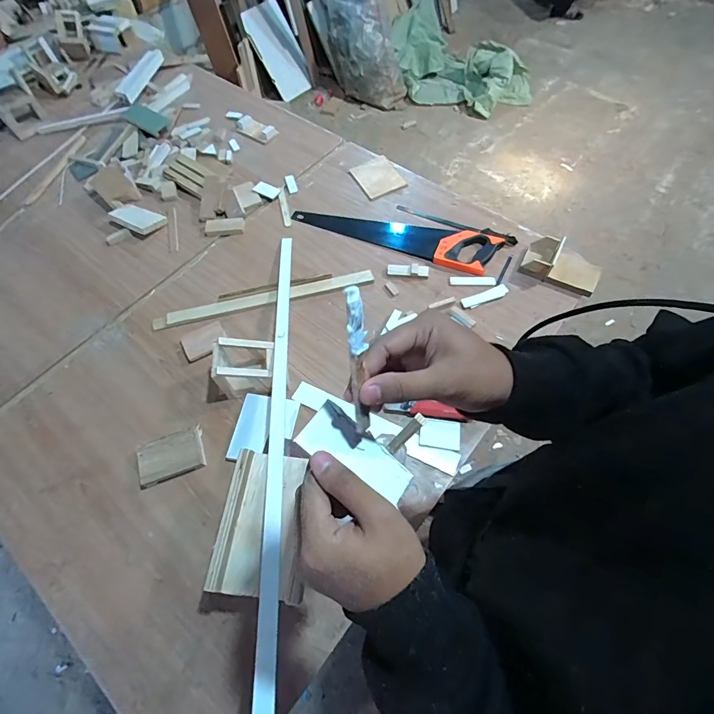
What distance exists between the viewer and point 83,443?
76.2 centimetres

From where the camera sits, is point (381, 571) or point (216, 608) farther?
point (216, 608)

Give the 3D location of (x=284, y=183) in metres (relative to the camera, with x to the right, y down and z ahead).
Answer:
(-0.204, -0.486, 1.096)

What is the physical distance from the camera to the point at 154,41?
1559 millimetres

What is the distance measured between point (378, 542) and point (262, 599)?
0.36 m

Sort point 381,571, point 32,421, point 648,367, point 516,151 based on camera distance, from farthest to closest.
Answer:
1. point 516,151
2. point 32,421
3. point 648,367
4. point 381,571

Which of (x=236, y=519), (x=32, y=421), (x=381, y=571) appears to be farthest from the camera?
(x=32, y=421)

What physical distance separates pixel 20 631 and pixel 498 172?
282.1cm

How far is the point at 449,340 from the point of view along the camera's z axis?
280 mm

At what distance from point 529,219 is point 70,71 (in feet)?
6.74

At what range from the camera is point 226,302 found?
895 millimetres

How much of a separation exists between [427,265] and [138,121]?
41.02 inches

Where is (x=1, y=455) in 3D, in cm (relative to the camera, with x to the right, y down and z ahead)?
(-69.4, 19.3, 76.2)

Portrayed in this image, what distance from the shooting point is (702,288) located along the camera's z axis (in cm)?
182.7

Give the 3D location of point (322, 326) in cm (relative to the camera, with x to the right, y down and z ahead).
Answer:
(-7.8, -6.9, 87.6)

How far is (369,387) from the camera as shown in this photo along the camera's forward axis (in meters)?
0.27

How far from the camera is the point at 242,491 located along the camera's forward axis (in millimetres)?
597

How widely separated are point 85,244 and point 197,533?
0.81 metres

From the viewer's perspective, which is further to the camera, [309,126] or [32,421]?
[309,126]

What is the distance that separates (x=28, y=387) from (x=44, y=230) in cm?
49.3

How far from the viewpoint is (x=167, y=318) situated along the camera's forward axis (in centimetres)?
88.4

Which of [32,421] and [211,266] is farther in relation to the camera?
[211,266]

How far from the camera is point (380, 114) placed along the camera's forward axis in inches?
98.71
